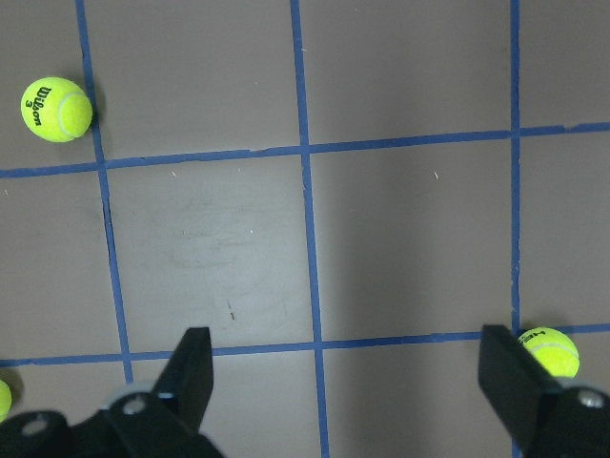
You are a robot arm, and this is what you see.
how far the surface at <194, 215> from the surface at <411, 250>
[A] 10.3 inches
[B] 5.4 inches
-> [A] 10.3 inches
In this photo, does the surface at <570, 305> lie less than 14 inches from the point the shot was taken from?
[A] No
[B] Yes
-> [A] No
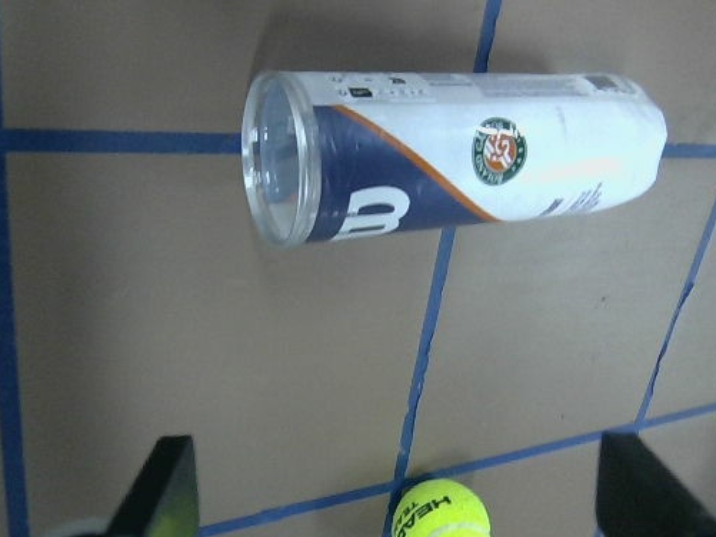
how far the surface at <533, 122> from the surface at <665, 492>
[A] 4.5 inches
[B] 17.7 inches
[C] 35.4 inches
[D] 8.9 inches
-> [D] 8.9 inches
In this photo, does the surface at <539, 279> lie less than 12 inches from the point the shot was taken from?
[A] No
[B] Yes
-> [A] No
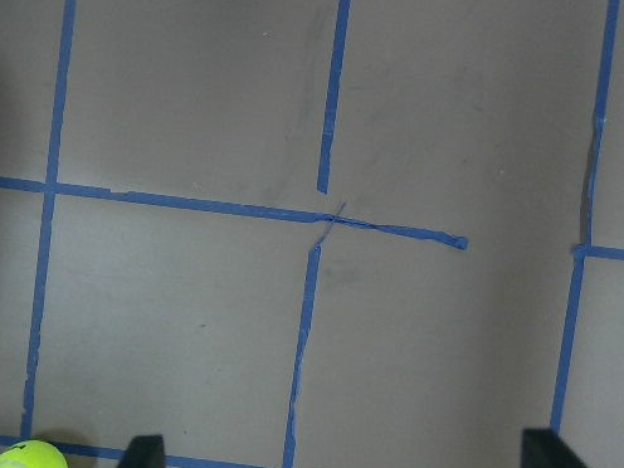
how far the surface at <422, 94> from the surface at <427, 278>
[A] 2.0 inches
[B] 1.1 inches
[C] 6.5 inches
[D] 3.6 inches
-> [C] 6.5 inches
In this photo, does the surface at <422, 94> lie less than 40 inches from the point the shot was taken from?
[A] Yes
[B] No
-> [A] Yes
